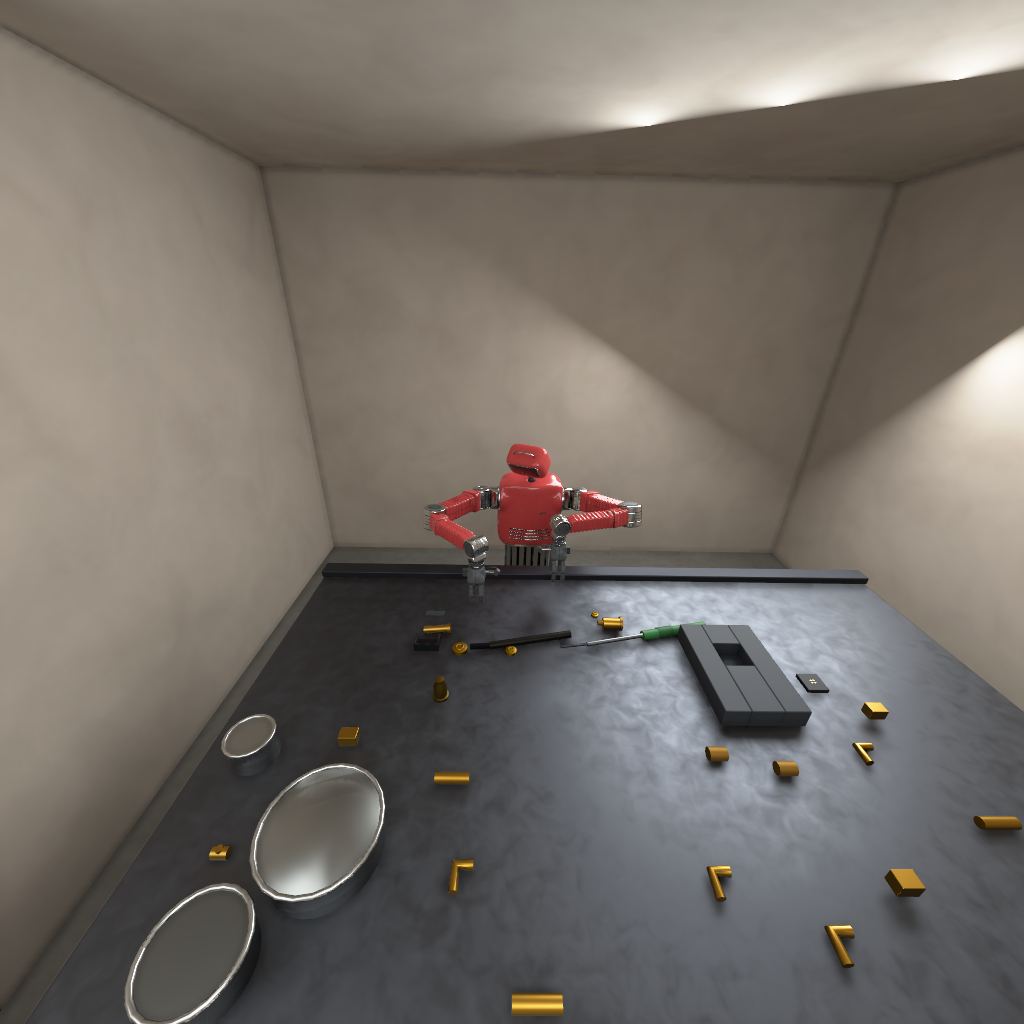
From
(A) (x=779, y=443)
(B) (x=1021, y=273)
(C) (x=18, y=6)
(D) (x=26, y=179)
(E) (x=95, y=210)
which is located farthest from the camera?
(A) (x=779, y=443)

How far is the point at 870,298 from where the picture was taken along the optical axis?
272.4 centimetres

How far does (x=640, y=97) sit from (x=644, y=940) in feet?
8.195

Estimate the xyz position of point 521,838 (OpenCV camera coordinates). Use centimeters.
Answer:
(2.3, 77.4, 100.4)

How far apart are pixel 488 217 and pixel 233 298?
1.539 meters

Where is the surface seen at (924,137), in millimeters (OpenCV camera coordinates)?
(1818, -1651, 1867)

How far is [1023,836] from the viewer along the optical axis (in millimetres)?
1029

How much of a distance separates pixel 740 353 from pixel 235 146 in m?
3.206

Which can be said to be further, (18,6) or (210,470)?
(210,470)

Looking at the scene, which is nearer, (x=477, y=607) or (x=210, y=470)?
(x=477, y=607)

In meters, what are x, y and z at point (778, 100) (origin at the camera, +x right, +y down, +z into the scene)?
(0.982, -1.516, 1.561)

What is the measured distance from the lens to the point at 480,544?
1547 millimetres

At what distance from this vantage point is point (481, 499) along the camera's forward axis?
2056 millimetres

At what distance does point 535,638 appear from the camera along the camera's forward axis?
5.138 feet

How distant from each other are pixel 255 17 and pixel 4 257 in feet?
3.267

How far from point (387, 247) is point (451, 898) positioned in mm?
3122

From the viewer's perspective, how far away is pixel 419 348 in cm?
293.6

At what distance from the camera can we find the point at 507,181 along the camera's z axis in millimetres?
2523

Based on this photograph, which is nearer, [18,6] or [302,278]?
[18,6]

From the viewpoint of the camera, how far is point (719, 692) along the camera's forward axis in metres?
1.314

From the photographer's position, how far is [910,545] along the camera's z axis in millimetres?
2429

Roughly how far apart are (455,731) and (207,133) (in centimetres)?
284.9

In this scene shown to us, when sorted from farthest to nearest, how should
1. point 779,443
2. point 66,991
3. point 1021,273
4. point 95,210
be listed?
point 779,443
point 1021,273
point 95,210
point 66,991
